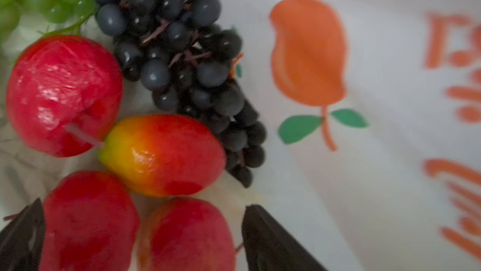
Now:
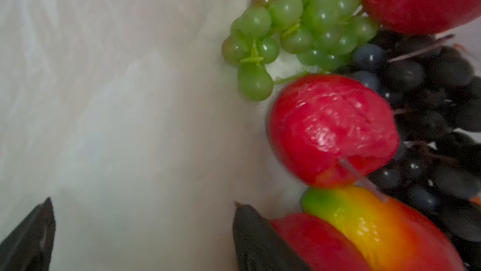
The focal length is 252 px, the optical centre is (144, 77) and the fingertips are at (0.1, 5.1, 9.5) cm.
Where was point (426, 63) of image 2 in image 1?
out of view
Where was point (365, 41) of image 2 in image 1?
out of view
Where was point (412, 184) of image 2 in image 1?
[192, 89]
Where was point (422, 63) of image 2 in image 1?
out of view
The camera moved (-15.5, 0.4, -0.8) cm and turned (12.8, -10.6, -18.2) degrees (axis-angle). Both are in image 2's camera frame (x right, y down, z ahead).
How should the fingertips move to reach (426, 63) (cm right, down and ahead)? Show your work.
Same point in image 1: out of view, so can't triangulate
Estimated depth ≈ 15.5 cm
Right of the camera = (x - centre x) * depth / focal length = (426 - 144) * 15.5 / 252 = 17.3 cm
Down from the camera = (y - centre y) * depth / focal length = (63 - 77) * 15.5 / 252 = -0.9 cm
From the fingertips = (right, down, depth) - fingertips = (17.3, -0.9, 15.5) - (0.1, 5.1, 9.5) = (17.2, -6.0, 6.0) cm
If I closed now, would that point be between the fingertips? no
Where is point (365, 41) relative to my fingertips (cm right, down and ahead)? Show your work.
Same point in image 1: out of view, so can't triangulate
Estimated depth ≈ 17.8 cm
Right of the camera ≈ 15.7 cm
Down from the camera ≈ -2.4 cm
From the fingertips = (right, down, depth) - fingertips = (15.7, -2.4, 17.8) - (0.1, 5.1, 9.5) = (15.6, -7.5, 8.3) cm
If I closed now, would that point be between the fingertips? no
